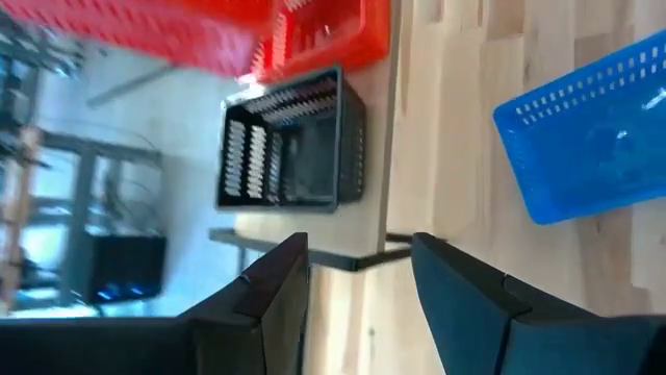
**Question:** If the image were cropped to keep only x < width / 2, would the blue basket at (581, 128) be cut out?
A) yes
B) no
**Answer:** A

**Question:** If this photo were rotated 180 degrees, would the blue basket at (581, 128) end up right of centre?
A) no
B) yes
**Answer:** A

